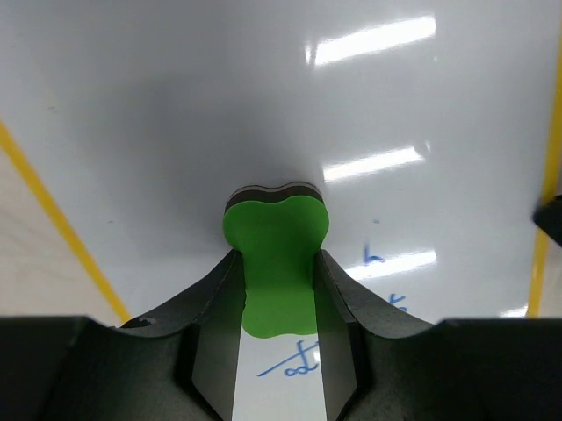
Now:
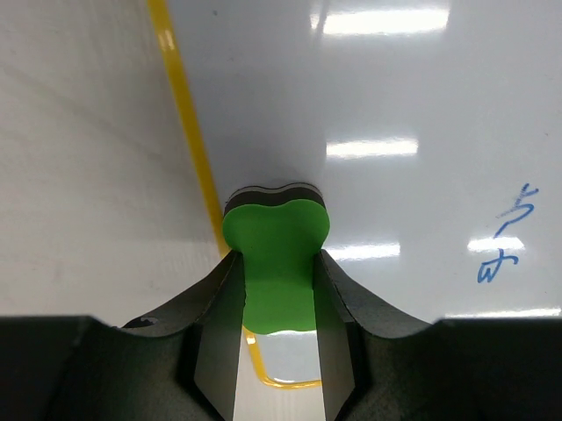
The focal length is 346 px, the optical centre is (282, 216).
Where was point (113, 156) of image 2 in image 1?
hidden
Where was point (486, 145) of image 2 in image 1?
hidden
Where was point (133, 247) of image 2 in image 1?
hidden
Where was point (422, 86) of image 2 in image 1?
hidden
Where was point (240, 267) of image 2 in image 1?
on the gripper
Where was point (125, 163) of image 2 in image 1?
hidden
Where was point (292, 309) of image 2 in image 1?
moved
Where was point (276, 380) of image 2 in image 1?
out of view
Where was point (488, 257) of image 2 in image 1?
hidden
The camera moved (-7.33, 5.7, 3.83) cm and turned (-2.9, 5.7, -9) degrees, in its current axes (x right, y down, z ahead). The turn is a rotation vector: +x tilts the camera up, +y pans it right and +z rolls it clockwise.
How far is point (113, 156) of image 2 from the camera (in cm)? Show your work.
In image 1: hidden, so can't triangulate
Estimated depth ≈ 13.6 cm
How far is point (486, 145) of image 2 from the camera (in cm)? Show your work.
In image 1: hidden, so can't triangulate
Estimated depth ≈ 14.0 cm
